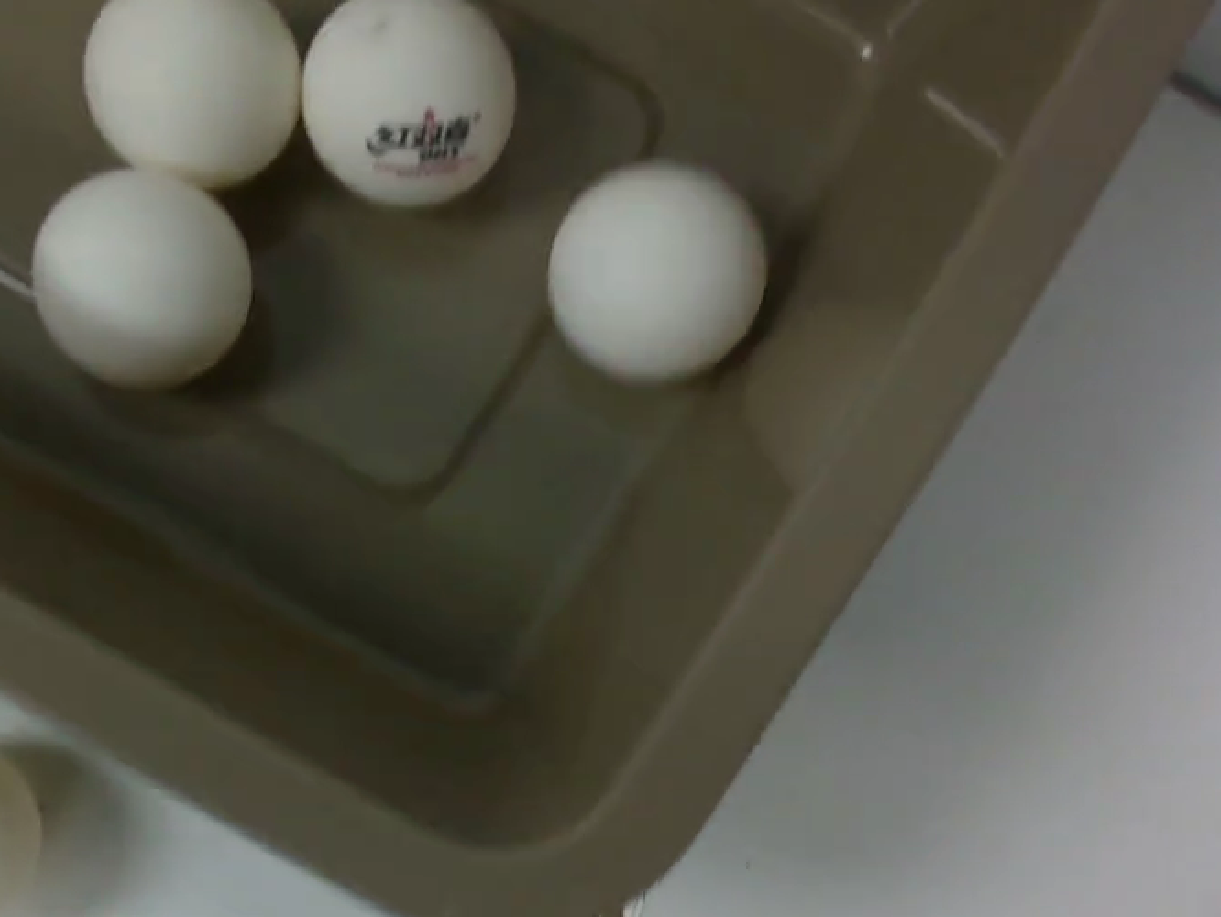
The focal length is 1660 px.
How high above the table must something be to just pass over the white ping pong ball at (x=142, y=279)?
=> It reaches 4 centimeters.
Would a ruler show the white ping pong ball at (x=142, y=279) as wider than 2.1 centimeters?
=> Yes.
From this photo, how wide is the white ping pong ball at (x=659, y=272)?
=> Around 4 centimeters across.
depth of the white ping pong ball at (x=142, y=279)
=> The white ping pong ball at (x=142, y=279) sits about 29 centimeters away.
